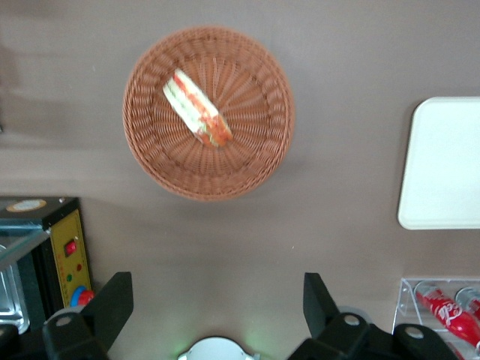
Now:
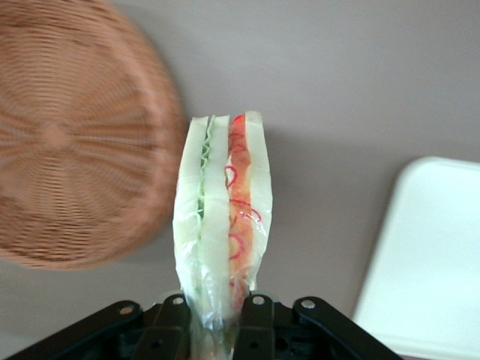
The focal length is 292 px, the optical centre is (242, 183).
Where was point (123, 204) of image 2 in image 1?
[249, 155]
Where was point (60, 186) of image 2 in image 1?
[209, 150]
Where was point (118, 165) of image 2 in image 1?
[245, 131]
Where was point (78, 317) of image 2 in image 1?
[215, 244]
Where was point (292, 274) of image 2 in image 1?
[353, 186]
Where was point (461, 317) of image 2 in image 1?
[462, 197]
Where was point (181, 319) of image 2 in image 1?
on the gripper
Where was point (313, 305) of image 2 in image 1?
on the gripper
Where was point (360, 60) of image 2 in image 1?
[378, 48]
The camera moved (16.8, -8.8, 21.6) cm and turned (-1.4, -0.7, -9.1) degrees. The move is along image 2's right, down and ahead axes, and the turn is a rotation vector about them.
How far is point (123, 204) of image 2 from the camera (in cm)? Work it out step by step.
In image 1: (249, 155)
Lens distortion: small
With the camera's turn undone = (249, 155) rotated by (1.4, 0.7, 9.1) degrees = (257, 150)
Parallax in x = 257 − 123 = 134 px
Pixels from centre = 257 − 242 = 15 px
Depth = (focal length × move right − pixels from centre × move ahead) ÷ parallax = (292 × 16.8 − 15 × 21.6) ÷ 134 = (4905.6 − 324) ÷ 134 = 4581.6 ÷ 134 = 34.2 cm
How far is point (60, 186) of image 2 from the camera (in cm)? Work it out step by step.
In image 1: (209, 150)
Lens distortion: small
With the camera's turn undone = (209, 150) rotated by (1.4, 0.7, 9.1) degrees = (219, 138)
Parallax in x = 219 − 60 = 159 px
Pixels from centre = 219 − 242 = -23 px
Depth = (focal length × move right − pixels from centre × move ahead) ÷ parallax = (292 × 16.8 − (-23) × 21.6) ÷ 159 = (4905.6 − (-496.8)) ÷ 159 = 5402.4 ÷ 159 = 34.0 cm
